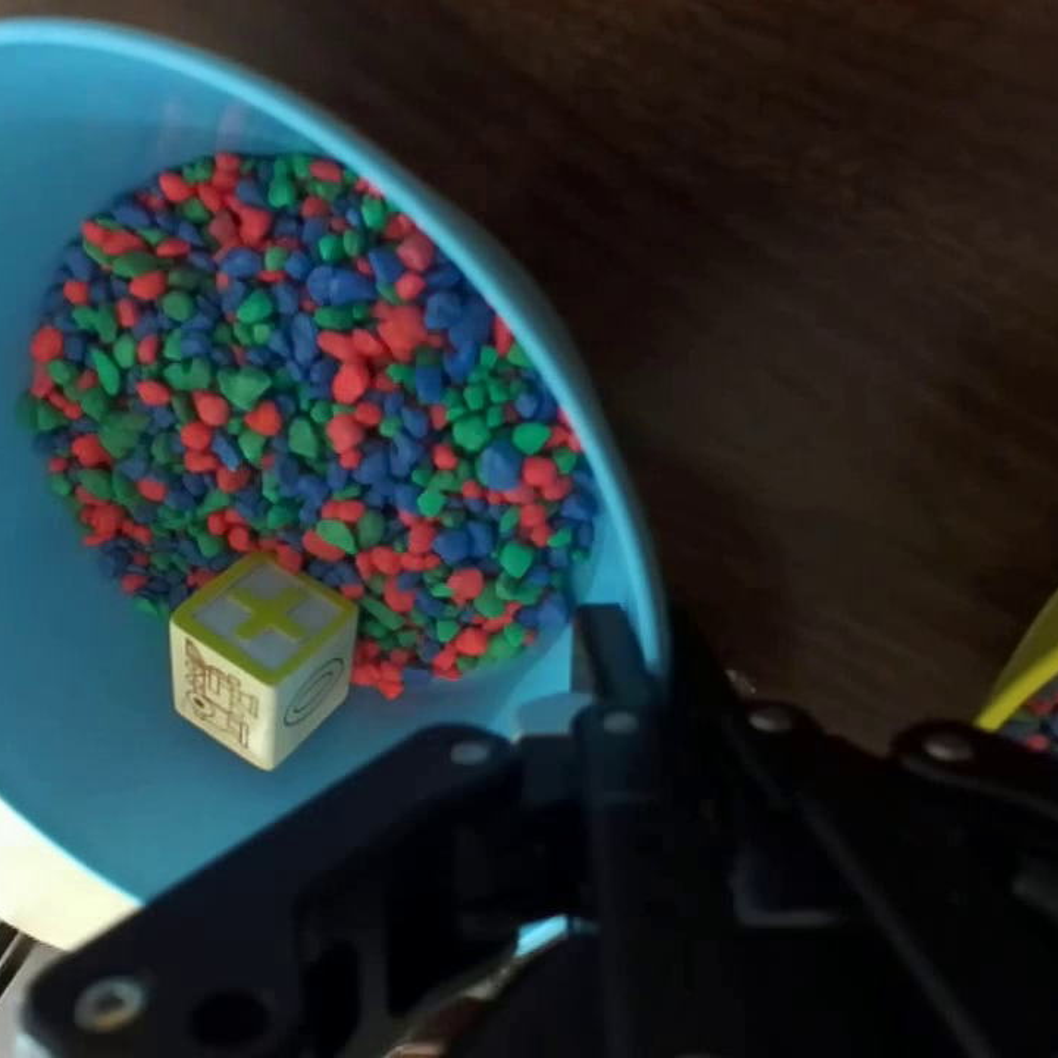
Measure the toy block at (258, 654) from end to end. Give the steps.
Actual size ~ 4.3 cm
Edge pixels: (206, 733), (309, 581)
Size in pixels = sqrt((309 - 206)**2 + (733 - 581)**2) = 184 px
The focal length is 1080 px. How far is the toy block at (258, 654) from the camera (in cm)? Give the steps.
Distance from the camera = focal length * actual size / size in pixels = 1080 * 4.3 / 184 = 25.2 cm
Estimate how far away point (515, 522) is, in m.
0.23
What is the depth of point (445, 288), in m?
0.21
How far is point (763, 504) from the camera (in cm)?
26.0
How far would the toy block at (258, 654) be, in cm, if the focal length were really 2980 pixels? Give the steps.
Distance from the camera = focal length * actual size / size in pixels = 2980 * 4.3 / 184 = 69.6 cm
